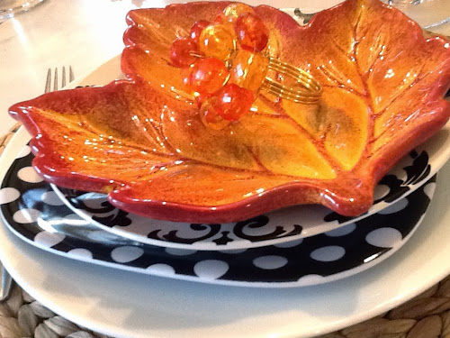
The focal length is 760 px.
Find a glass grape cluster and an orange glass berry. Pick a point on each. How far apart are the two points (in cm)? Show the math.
Glass grape cluster: at (224, 63), depth ~ 42.7 cm
Orange glass berry: at (248, 69), depth ~ 41.6 cm
Gap in the image plane ~ 1.4 cm
Depth gap = 42.7 - 41.6 = 1.1 cm
Total distance = sqrt(gap in the image plane**2 + depth gap**2) = sqrt(1.4**2 + 1.1**2) = 1.8 cm
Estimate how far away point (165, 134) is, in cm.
42.2
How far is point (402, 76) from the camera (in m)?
0.415
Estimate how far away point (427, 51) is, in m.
0.407
